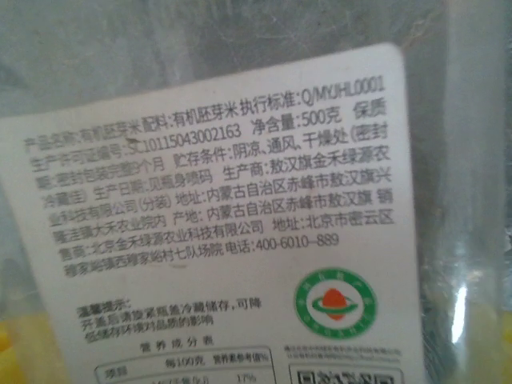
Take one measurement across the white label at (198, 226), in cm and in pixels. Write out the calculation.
Physical size ≈ 13.5 cm
Endpoints: (23, 237), (412, 213)
Apparent size = √((412 − 23)² + (237 − 213)²) = 390 px
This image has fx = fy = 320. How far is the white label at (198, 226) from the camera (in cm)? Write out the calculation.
Distance from the camera = focal length × physical size ÷ apparent size = 320 × 13.5 ÷ 390 = 11.1 cm
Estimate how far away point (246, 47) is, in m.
0.090
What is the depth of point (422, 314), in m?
0.104
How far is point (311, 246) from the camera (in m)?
0.102
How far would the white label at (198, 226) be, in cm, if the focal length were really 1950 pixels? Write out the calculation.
Distance from the camera = focal length × physical size ÷ apparent size = 1950 × 13.5 ÷ 390 = 67.5 cm
